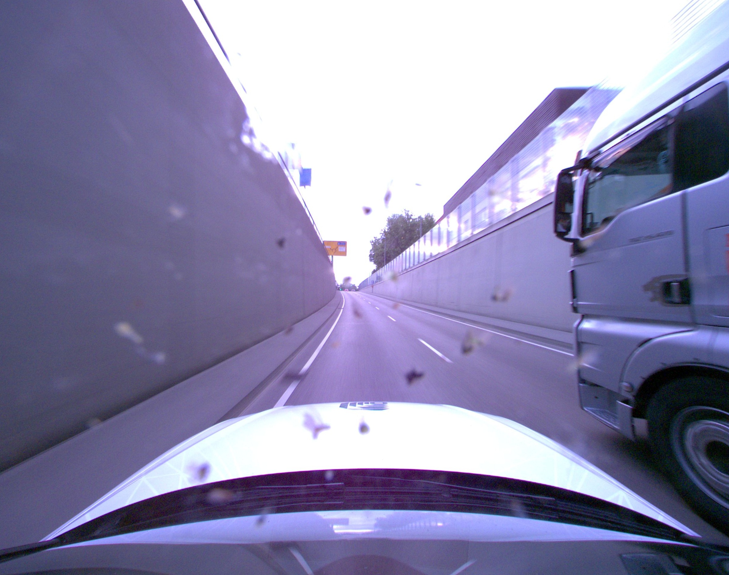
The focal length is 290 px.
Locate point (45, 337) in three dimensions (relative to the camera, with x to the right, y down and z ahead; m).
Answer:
(-2.71, 0.42, 2.45)

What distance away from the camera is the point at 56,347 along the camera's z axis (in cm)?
250

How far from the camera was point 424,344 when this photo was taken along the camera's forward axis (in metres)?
8.67

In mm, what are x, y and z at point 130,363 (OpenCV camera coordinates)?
(-2722, 870, 3366)

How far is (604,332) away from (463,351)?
5.13 metres

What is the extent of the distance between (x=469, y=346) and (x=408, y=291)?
27.9 meters

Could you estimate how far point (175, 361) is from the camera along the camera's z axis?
13.7 feet

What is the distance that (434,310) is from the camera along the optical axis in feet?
73.4

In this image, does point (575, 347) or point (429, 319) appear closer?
point (575, 347)

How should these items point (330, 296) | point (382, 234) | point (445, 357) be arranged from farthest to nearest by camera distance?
1. point (382, 234)
2. point (330, 296)
3. point (445, 357)

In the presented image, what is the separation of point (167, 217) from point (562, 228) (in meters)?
4.96

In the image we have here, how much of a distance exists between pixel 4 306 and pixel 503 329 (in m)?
12.2

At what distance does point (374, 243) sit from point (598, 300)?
76.0 m

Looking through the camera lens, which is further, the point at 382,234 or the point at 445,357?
the point at 382,234

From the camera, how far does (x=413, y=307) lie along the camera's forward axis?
2739cm

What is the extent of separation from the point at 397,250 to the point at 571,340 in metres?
68.6

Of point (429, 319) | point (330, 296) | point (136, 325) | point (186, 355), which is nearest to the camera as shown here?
point (136, 325)

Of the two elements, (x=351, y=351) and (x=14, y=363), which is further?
(x=351, y=351)

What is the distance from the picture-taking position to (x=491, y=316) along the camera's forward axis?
49.3ft

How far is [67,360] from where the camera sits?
2621 millimetres

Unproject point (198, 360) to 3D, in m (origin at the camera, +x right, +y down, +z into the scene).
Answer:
(-2.75, 1.19, 4.79)

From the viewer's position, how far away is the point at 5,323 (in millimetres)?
2177

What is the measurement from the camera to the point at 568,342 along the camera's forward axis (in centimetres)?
318
